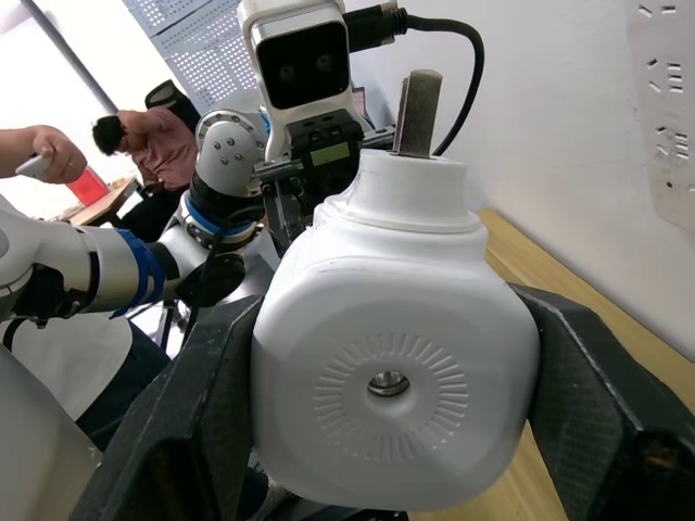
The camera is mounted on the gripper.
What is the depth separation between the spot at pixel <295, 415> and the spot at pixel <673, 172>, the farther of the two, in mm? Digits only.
172

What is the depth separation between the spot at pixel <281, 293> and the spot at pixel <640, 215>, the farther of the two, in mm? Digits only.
271

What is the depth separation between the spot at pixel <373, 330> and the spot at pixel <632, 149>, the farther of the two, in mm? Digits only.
238

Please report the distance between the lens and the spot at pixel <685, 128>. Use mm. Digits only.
225

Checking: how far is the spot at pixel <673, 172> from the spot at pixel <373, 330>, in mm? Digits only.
272

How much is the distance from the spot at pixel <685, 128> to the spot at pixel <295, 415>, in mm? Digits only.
264

